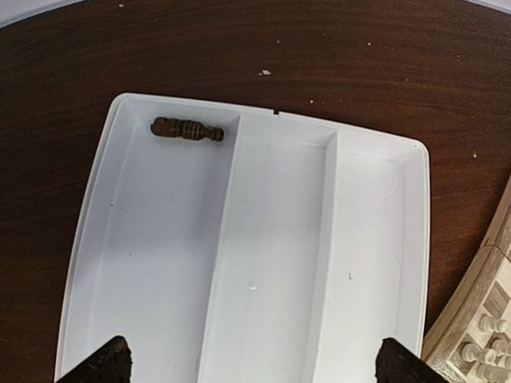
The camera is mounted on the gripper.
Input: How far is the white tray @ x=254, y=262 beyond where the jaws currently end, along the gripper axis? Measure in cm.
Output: About 14.0 centimetres
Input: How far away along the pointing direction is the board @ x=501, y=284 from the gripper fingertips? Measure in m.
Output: About 0.112 metres
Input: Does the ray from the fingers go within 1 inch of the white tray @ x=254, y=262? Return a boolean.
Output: False
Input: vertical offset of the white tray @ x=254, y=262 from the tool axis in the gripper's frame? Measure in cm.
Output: 6.3 centimetres down
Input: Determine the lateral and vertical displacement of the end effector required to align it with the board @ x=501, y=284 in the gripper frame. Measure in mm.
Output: 237 millimetres to the right, then 85 millimetres down
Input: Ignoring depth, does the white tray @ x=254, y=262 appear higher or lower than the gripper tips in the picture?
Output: Higher
